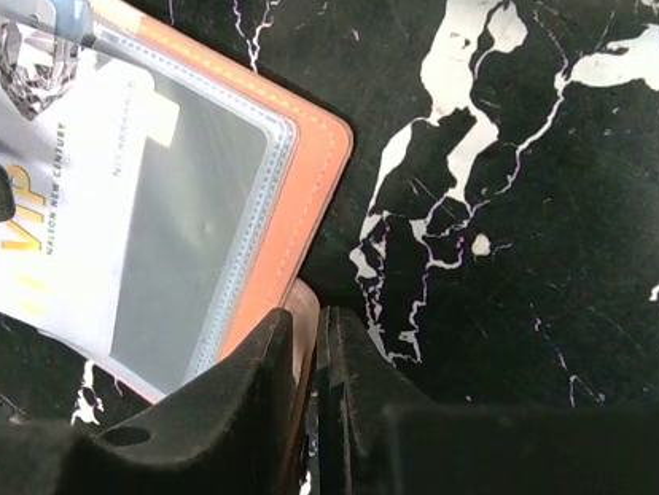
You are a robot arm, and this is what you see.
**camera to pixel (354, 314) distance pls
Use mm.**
135 mm.

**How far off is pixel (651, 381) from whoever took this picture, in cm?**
It's 12.4 cm away.

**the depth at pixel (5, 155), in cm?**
The camera is 16.0 cm from pixel (5, 155).

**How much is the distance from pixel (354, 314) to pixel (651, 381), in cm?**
About 6.2 cm apart.

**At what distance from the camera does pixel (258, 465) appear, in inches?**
Maybe 3.8 in.

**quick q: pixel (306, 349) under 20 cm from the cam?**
yep

